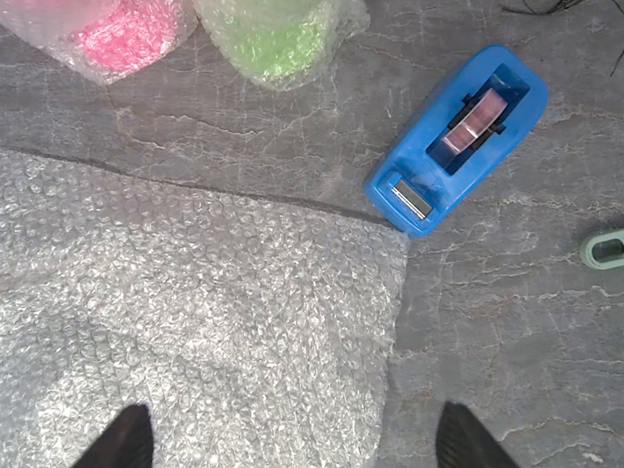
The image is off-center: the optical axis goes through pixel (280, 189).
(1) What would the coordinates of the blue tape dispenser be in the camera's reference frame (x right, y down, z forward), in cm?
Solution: (11.1, -3.6, 26.2)
